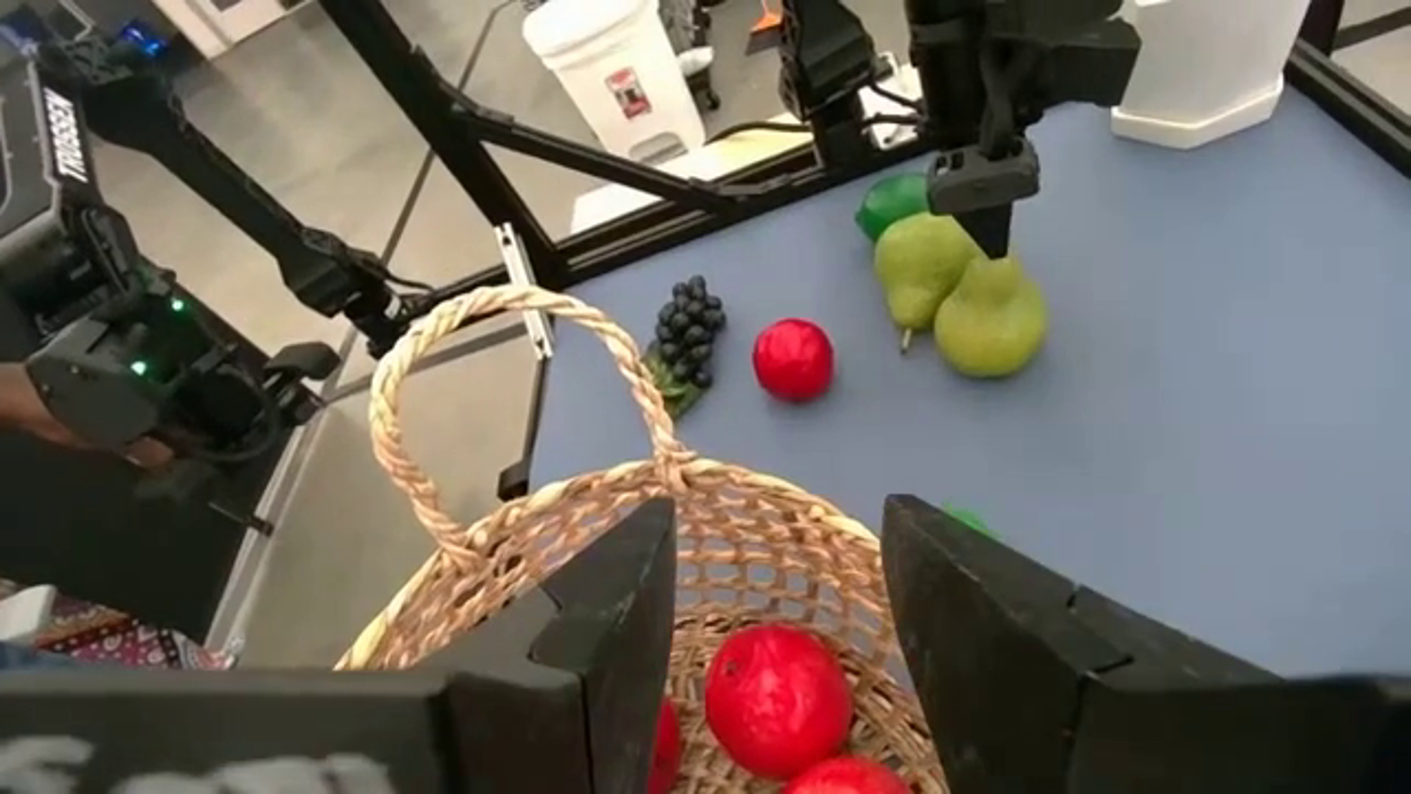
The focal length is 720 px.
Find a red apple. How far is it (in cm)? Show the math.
Location: (777, 682)
Edge pixels: (713, 729), (838, 667)
Size in the image = sqrt((838 - 713)**2 + (729 - 667)**2) = 140 px
Real size ~ 7.4 cm
Distance from the camera = focal length * real size / size in the image = 720 * 7.4 / 140 = 38.1 cm
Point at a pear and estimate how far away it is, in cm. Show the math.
Location: (993, 318)
Edge pixels: (960, 369), (1026, 276)
Size in the image = sqrt((1026 - 960)**2 + (369 - 276)**2) = 114 px
Real size ~ 7.9 cm
Distance from the camera = focal length * real size / size in the image = 720 * 7.9 / 114 = 49.9 cm
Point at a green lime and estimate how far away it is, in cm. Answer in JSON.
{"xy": [894, 199], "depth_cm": 62.2}
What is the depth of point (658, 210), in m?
0.82
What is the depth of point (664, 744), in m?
0.41
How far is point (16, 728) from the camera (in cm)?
3.5
